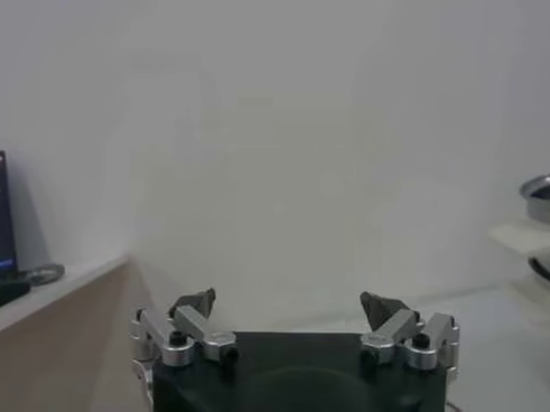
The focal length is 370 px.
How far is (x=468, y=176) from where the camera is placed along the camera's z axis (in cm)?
63.5

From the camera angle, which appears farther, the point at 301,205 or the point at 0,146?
the point at 0,146

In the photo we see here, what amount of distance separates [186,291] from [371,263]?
14.42 inches

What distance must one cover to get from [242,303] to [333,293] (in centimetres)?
17.9

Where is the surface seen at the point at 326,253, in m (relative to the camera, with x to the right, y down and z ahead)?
(0.096, 0.089, 0.686)

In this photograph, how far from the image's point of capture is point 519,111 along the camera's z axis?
61.1cm

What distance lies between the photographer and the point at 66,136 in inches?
28.59

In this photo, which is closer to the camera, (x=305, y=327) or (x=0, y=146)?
(x=305, y=327)

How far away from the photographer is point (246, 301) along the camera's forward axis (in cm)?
72.3

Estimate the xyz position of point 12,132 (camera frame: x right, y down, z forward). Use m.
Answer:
(-0.532, -0.149, 0.742)

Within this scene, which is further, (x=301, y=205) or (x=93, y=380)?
(x=93, y=380)

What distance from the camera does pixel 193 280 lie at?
733 millimetres

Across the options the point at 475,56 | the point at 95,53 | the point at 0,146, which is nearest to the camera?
the point at 475,56

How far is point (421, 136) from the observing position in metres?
0.635

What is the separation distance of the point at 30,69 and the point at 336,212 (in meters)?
0.655

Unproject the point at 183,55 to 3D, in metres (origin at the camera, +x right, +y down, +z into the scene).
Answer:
(-0.168, -0.274, 0.671)

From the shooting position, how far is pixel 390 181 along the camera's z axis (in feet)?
2.142

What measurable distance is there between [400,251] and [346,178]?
6.48 inches

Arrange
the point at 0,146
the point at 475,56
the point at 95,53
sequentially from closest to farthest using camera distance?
the point at 475,56 → the point at 95,53 → the point at 0,146

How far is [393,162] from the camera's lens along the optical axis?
25.49 inches

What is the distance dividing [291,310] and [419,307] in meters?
0.233

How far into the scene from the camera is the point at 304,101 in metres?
0.653

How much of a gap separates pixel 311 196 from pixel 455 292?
31.2 cm
